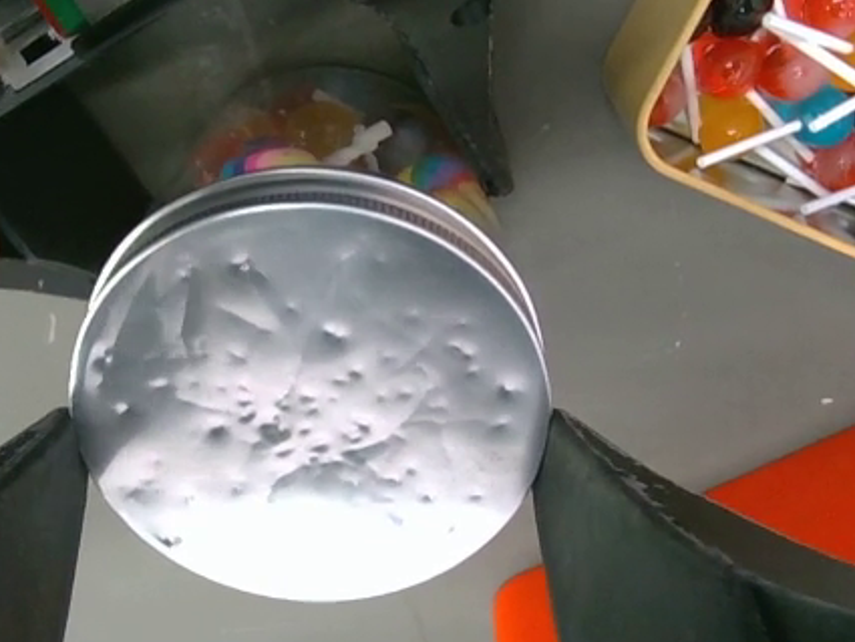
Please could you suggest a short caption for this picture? Gripper holding a dented metal lid
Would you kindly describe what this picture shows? A dark gripper holds a round, dented silver lid over a grey surface, with a container of colourful lollipops at the upper right, a clear container of colourful items behind the lid, and orange-red objects at the lower right.
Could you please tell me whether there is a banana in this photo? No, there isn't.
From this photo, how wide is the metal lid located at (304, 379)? 0.079 m
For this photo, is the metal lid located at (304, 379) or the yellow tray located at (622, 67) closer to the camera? the metal lid
